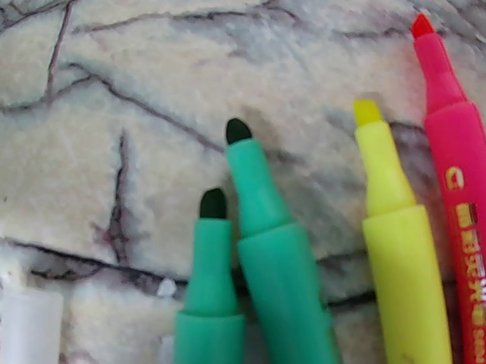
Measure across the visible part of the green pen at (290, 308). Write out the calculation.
Physical span ≈ 1.3 cm
Endpoints: (258, 318), (322, 300)
Span in pixels = √((322 - 258)² + (318 - 300)²) = 66 px
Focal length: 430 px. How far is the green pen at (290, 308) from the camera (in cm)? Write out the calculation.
Depth = focal length × physical span / span in pixels = 430 × 1.3 / 66 = 8.5 cm
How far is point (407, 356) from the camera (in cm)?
7.8
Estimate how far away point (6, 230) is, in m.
0.106
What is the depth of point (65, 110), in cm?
10.5
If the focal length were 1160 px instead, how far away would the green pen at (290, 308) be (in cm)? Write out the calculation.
Depth = focal length × physical span / span in pixels = 1160 × 1.3 / 66 = 22.8 cm
